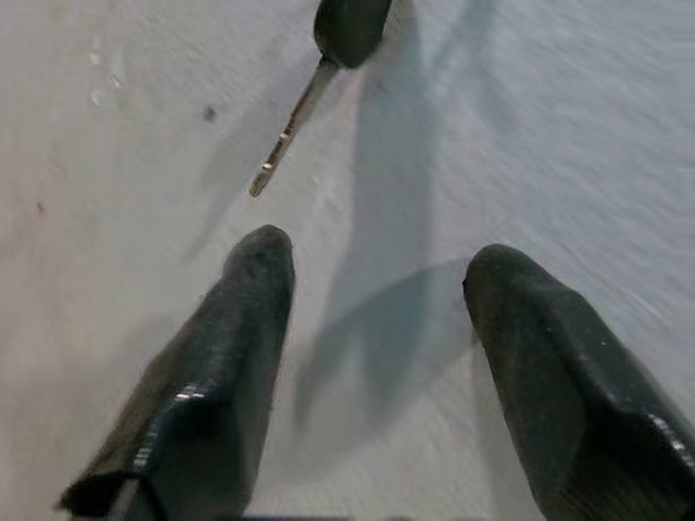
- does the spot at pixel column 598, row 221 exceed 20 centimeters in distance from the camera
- No.
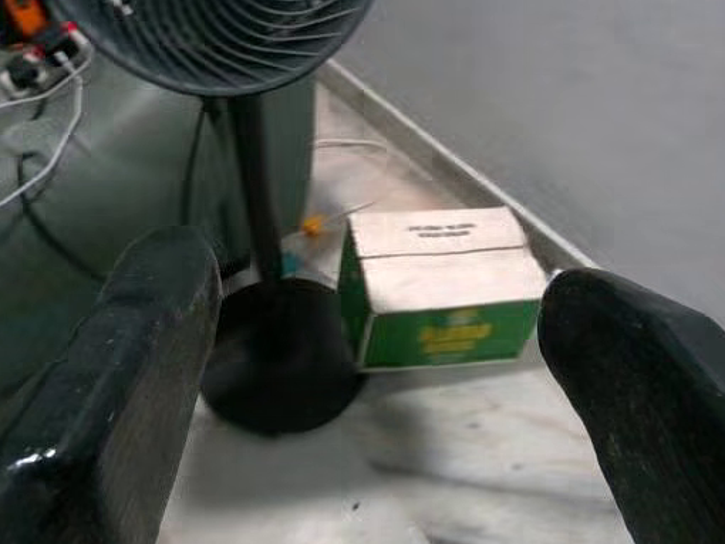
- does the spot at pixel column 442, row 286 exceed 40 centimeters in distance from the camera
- Yes.
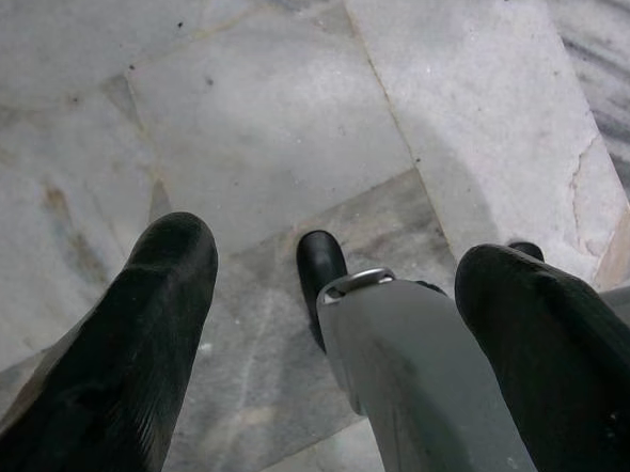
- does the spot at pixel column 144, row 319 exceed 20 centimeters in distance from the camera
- No.
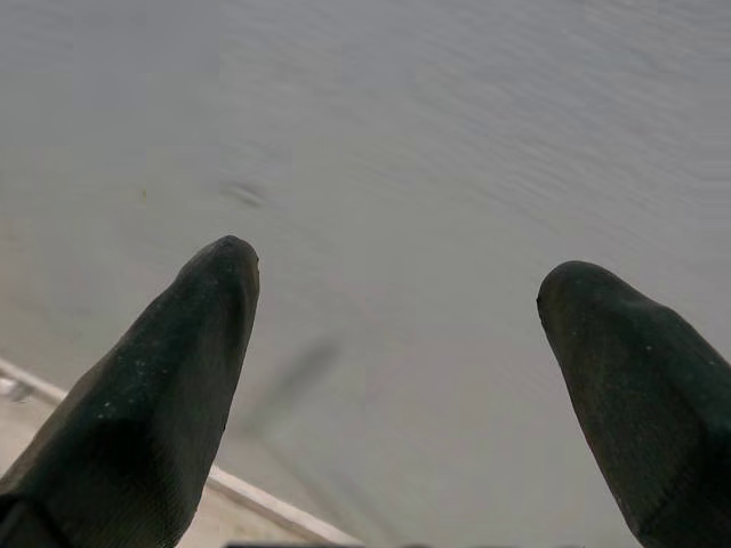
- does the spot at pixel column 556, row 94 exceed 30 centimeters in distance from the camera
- No.
